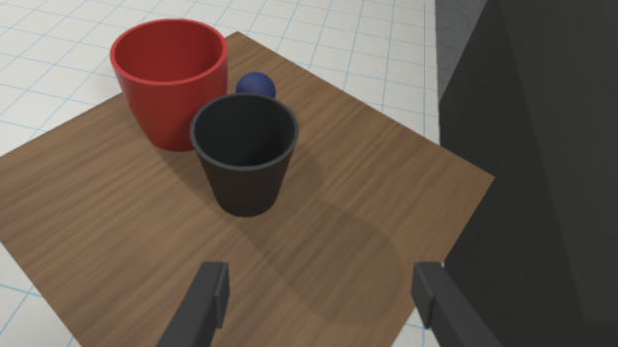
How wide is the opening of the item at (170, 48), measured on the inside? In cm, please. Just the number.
9
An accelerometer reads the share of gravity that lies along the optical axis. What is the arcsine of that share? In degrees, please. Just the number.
52
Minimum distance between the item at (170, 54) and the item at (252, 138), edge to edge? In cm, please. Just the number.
2
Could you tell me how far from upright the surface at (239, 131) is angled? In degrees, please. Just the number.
9
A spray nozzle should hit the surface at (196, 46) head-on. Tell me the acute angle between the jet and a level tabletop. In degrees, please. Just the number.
3
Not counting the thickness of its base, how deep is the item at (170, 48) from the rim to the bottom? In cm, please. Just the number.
9
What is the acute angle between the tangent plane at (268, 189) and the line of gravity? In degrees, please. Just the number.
9
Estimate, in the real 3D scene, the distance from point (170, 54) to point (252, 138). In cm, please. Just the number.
13
